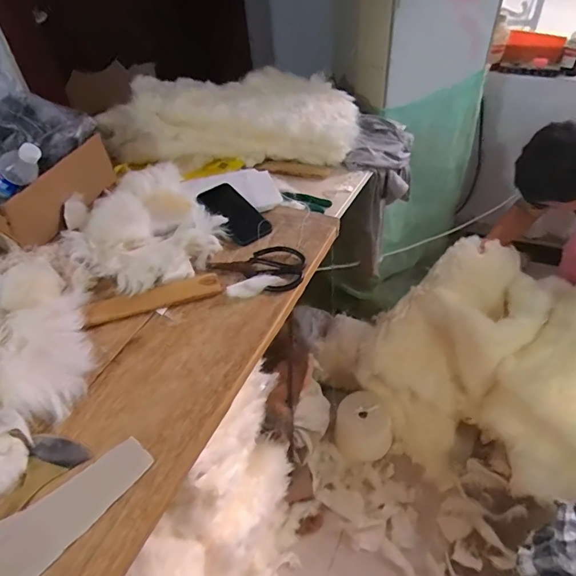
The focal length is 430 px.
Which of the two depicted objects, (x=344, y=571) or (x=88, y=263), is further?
(x=344, y=571)

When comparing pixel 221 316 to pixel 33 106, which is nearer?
pixel 221 316

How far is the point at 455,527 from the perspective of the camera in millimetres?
1267

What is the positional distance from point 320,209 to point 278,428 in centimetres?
56.8

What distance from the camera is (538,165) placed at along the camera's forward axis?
108.5 centimetres

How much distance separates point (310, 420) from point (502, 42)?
1.536 meters

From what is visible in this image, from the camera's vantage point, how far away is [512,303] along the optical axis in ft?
4.532

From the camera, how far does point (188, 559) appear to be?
0.859 meters

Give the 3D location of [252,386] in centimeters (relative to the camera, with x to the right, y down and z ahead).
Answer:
(-8.9, 24.9, 109.0)

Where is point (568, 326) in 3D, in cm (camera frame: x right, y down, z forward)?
(81.2, 11.2, 124.1)

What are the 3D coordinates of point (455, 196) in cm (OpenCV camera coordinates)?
(68.3, -37.3, 174.6)

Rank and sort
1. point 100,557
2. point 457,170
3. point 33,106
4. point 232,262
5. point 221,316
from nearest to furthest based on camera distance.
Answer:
point 100,557
point 221,316
point 232,262
point 33,106
point 457,170

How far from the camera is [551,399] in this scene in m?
1.189

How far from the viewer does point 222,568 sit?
35.81 inches

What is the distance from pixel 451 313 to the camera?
1.365 m

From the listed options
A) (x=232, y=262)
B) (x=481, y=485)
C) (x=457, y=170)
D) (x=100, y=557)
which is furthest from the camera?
(x=457, y=170)

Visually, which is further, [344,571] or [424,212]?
[424,212]

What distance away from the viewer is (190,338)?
657mm

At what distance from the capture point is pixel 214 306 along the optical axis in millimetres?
701

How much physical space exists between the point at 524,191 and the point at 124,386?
106.7cm

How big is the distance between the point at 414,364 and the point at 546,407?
1.282ft

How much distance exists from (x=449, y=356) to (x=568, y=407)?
35.7 cm

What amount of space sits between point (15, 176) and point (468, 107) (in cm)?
142.4
